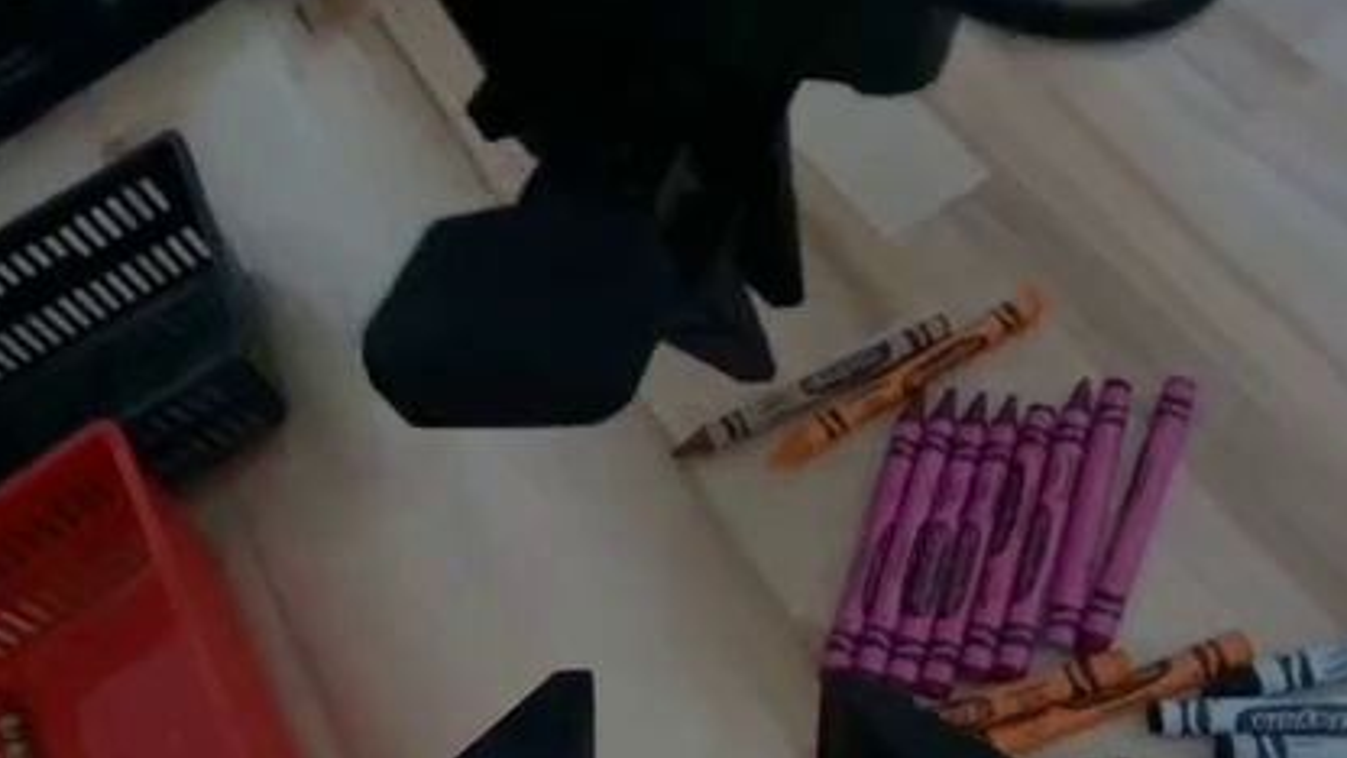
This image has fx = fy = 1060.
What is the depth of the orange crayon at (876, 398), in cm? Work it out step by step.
Actual size ≈ 9.5 cm
Edge pixels: (772, 462), (1041, 299)
Size in pixels = sqrt((1041 - 772)^2 + (462 - 299)^2) = 315 px
Depth = focal length * actual size / size in pixels = 1060 * 9.5 / 315 = 32.0 cm
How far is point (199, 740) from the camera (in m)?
0.33
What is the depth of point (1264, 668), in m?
0.26
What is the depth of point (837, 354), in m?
0.33
